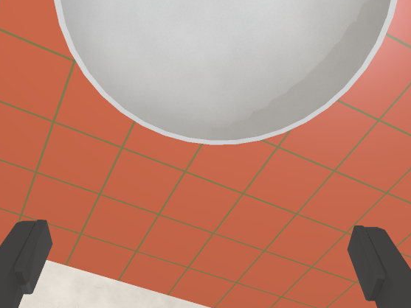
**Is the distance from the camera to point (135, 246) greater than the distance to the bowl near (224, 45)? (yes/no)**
yes

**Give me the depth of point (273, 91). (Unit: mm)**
Estimated at 247 mm.

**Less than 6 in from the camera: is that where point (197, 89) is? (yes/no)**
no

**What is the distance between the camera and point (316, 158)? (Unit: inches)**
Looks like 12.1 in.

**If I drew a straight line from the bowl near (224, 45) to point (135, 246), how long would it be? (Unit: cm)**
approx 19.4 cm

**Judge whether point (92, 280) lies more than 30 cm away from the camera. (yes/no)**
yes

